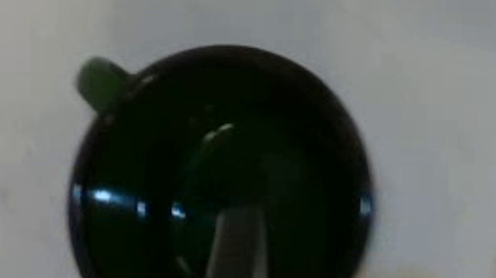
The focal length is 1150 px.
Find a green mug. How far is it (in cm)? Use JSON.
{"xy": [218, 185], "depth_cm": 40.6}
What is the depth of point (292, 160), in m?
0.401
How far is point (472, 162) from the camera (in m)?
0.397
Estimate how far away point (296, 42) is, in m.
0.415
